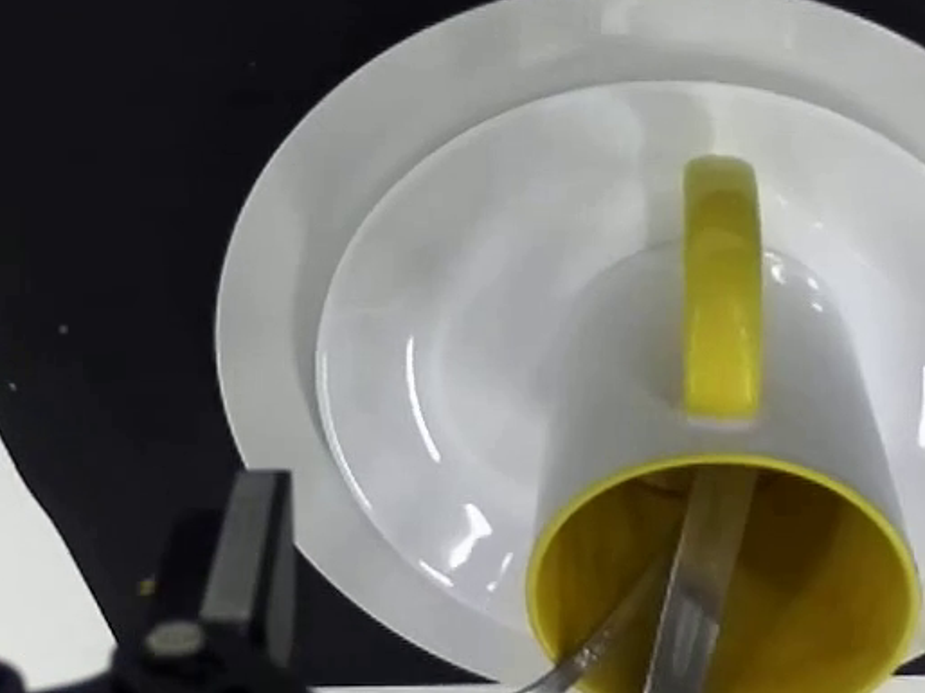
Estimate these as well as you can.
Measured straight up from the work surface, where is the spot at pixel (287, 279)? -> 2.7 cm.
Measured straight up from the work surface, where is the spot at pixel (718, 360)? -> 9.8 cm.
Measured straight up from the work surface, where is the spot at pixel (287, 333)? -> 2.6 cm.
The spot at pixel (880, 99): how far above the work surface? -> 2.2 cm.
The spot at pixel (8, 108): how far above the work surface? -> 0.0 cm.
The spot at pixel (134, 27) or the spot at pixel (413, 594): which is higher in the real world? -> The spot at pixel (413, 594).
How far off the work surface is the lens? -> 31.1 cm.
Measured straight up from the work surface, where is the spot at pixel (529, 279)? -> 1.7 cm.
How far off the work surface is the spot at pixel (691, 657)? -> 10.4 cm.
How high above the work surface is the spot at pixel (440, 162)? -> 2.8 cm.
